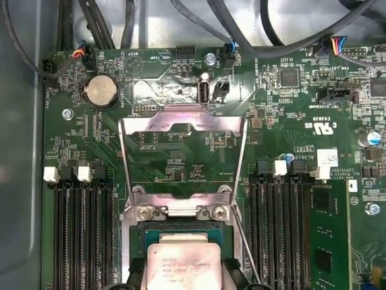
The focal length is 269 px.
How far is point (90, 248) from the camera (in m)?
0.169
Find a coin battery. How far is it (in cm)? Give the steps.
Position in the image: (101, 90)
Edge pixels: (91, 78), (111, 106)
Apparent span = sqrt((111 - 91)^2 + (106 - 78)^2) = 34 px
Real span: about 2.2 cm
Distance = focal length * real span / apparent span = 269 * 2.2 / 34 = 17.4 cm
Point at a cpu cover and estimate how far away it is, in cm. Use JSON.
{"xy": [183, 122], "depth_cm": 17.4}
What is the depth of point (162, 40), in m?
0.193
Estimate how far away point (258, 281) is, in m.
0.164
